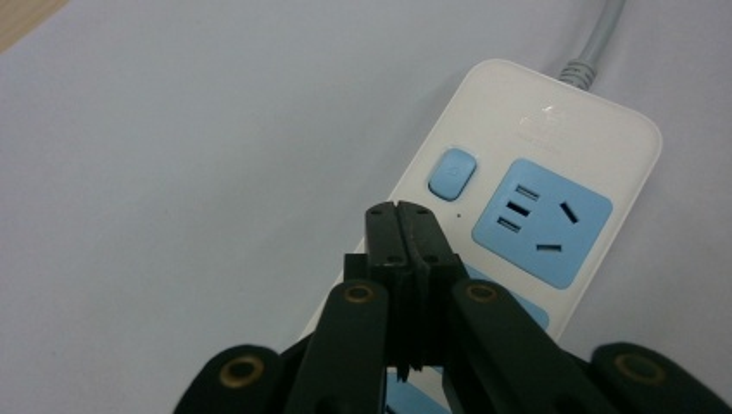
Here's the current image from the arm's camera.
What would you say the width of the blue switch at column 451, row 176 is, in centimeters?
approximately 1.2 cm
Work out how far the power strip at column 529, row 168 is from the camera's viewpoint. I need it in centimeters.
approximately 13.0 cm
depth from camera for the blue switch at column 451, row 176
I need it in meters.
approximately 0.133 m
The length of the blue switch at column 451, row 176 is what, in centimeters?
approximately 1.9 cm
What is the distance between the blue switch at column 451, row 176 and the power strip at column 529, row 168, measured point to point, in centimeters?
approximately 2.7 cm
